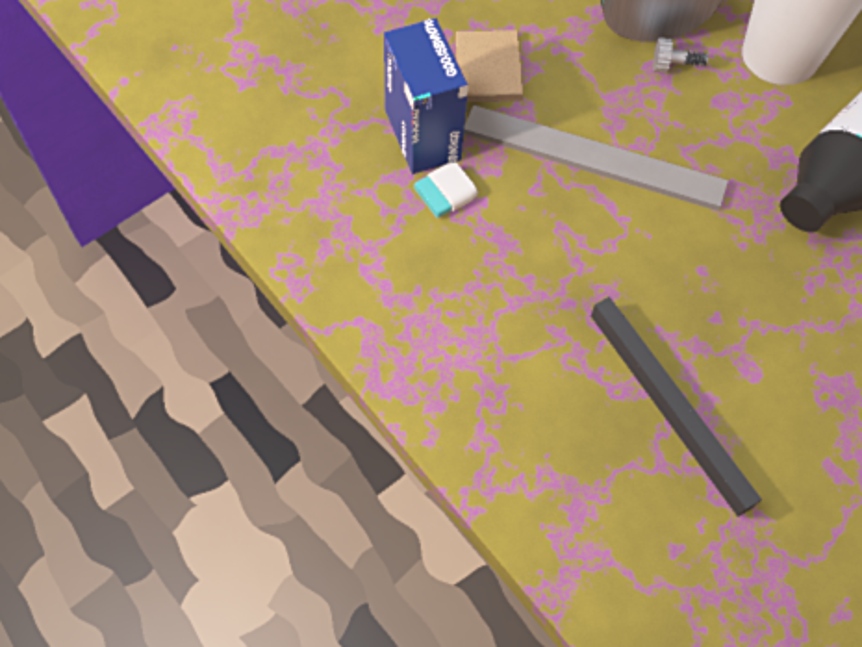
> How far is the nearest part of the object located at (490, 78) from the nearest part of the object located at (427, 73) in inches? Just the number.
0.6
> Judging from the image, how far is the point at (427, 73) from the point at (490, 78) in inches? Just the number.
4.2
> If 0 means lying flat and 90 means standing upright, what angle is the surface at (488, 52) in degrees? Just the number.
0
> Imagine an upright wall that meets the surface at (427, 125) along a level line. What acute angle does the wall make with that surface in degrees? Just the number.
0
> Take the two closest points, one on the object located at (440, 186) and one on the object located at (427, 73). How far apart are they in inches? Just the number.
0.2
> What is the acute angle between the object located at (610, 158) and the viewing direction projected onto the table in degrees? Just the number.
73
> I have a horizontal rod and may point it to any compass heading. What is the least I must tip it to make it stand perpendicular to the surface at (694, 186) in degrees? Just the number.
89
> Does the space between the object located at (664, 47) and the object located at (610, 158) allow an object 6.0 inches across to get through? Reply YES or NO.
NO
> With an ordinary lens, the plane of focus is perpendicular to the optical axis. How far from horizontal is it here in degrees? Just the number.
26
